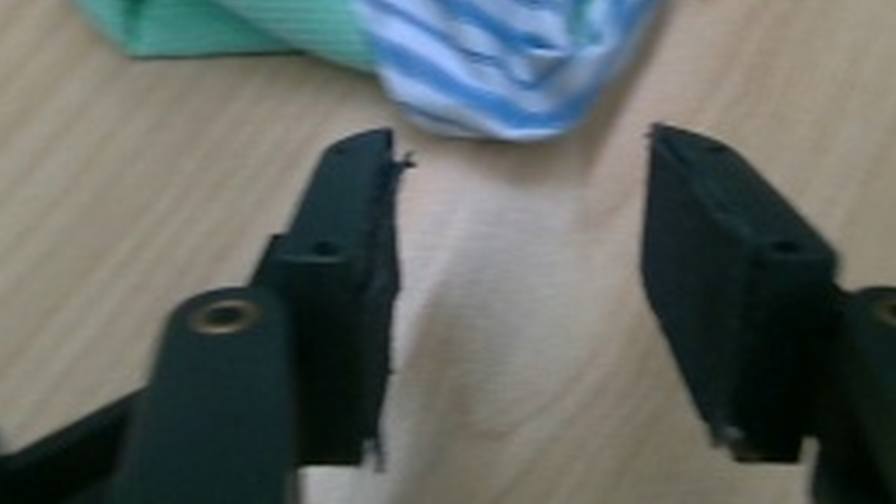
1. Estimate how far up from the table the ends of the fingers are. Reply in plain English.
I'd estimate 31 mm.
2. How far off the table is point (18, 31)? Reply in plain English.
Its height is 0 mm.
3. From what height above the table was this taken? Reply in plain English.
The camera is at 138 mm.
